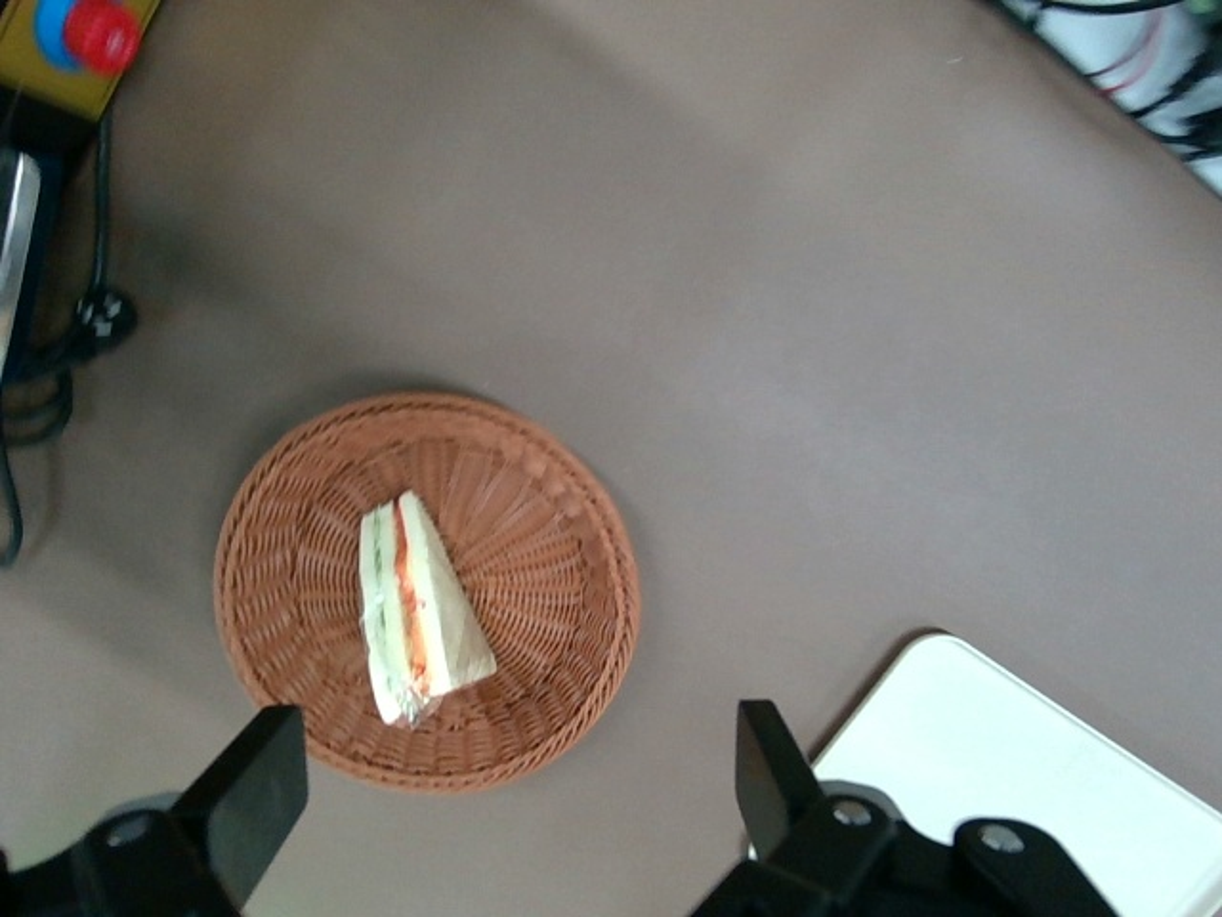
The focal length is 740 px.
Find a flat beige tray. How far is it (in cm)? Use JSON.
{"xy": [1041, 774], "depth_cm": 61.1}
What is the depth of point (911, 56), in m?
0.508
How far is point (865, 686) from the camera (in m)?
0.596
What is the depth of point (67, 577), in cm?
56.5
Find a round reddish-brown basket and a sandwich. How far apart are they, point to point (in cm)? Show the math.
Round reddish-brown basket: pixel (556, 554), depth ≈ 55.2 cm
Sandwich: pixel (417, 612), depth ≈ 47.1 cm
Gap in the image plane ≈ 8.7 cm
Depth gap = 55.2 − 47.1 = 8.1 cm
Distance = √(gap in the image plane² + depth gap²) = √(8.7² + 8.1²) = 11.9 cm
